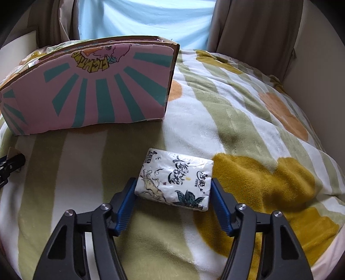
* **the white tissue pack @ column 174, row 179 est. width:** 0.060 meters
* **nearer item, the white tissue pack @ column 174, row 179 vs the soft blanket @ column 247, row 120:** The white tissue pack
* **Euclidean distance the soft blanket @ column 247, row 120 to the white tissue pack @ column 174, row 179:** 0.158 meters
